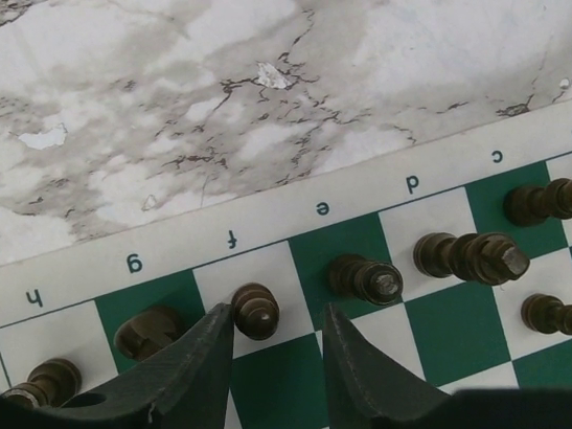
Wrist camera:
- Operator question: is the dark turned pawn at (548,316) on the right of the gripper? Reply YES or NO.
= YES
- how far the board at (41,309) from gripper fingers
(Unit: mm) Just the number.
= 88
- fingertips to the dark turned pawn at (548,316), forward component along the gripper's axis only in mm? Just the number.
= 11
